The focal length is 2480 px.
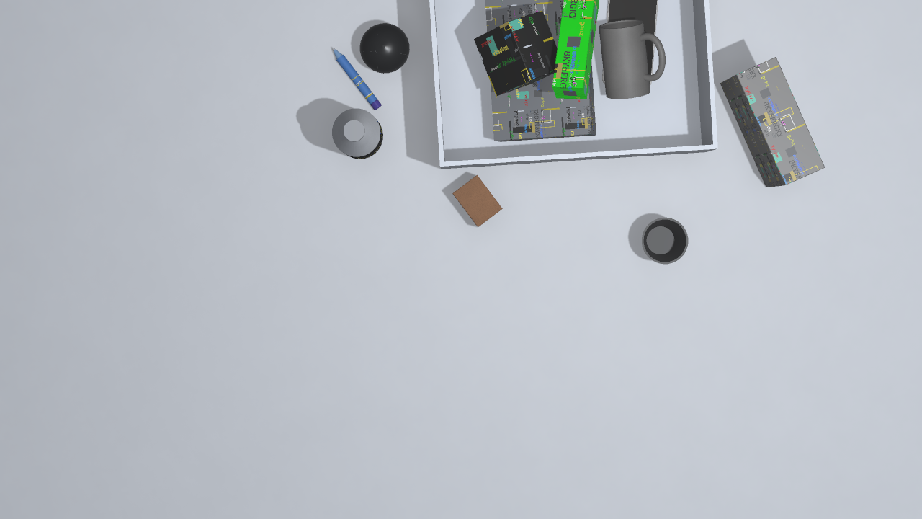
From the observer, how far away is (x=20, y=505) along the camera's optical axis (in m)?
3.745

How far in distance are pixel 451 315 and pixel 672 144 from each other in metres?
0.420

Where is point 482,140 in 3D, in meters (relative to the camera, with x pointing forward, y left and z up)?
(3.734, -0.032, 0.178)

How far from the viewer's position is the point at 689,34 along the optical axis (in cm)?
373.1

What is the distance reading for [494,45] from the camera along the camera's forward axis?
11.781 feet

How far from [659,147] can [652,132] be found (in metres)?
0.024

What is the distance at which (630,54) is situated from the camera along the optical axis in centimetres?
365.1

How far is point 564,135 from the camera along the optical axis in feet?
11.997

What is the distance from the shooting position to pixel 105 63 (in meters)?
3.735

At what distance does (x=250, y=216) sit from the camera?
3.739m

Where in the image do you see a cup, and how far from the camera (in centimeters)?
(665,241), 373.5 centimeters

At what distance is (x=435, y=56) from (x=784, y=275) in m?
0.636

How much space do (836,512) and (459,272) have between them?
26.50 inches

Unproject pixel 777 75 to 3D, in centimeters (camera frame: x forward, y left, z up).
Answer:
(351.1, -44.7, 26.0)

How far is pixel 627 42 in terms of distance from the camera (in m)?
3.645

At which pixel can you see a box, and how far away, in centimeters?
(477, 201), 367.7 centimeters
